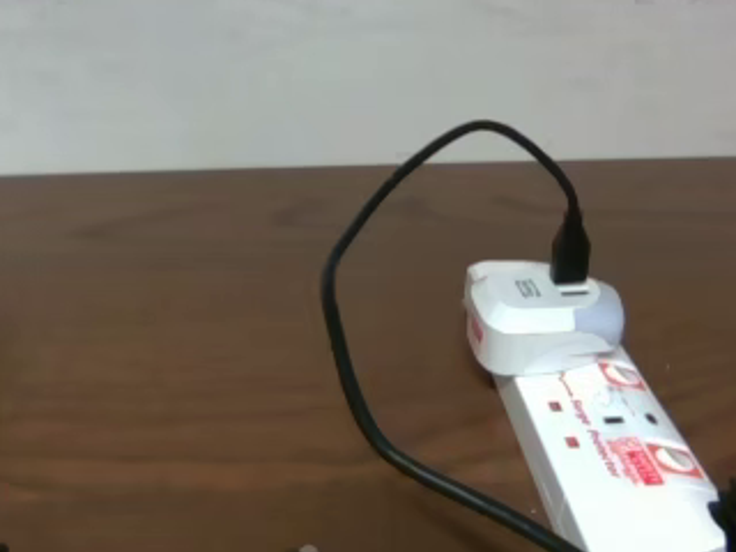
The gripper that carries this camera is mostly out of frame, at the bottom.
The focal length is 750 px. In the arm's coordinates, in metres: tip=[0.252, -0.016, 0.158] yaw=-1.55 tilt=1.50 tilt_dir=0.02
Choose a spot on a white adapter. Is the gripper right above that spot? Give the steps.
White adapter: pixel (539, 313)
Going straight down, the gripper lands: below the image
Error right in the image ≈ 0.094 m
Error up in the image ≈ 0.228 m
Image right, in the arm's axes = (cos(yaw), sin(yaw)) = (cos(-1.55), sin(-1.55)) = (0.021, -1.000)
Image up, in the arm's axes = (-sin(yaw), cos(yaw)) = (1.000, 0.021)
Move = error right · image right + error up · image up = 0.094 · (0.021, -1.000) + 0.228 · (1.000, 0.021) = (0.230, -0.089) m
New position = tip + move = (0.252, -0.016) + (0.230, -0.089) = (0.482, -0.105) m
Length of the move = √(0.230² + (-0.089)²) = 0.247 m
Lined up (within 0.02 m)? 0.247 ≥ 0.02, so no
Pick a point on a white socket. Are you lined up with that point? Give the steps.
White socket: pixel (615, 461)
Going straight down, the gripper lands: below the image
Error right in the image ≈ 0.111 m
Error up in the image ≈ 0.157 m
Image right, in the arm's axes = (cos(yaw), sin(yaw)) = (cos(-1.55), sin(-1.55)) = (0.021, -1.000)
Image up, in the arm's axes = (-sin(yaw), cos(yaw)) = (1.000, 0.021)
Move = error right · image right + error up · image up = 0.111 · (0.021, -1.000) + 0.157 · (1.000, 0.021) = (0.159, -0.108) m
New position = tip + move = (0.252, -0.016) + (0.159, -0.108) = (0.411, -0.124) m
Length of the move = √(0.159² + (-0.108)²) = 0.192 m
Lined up (within 0.02 m)? 0.192 ≥ 0.02, so no
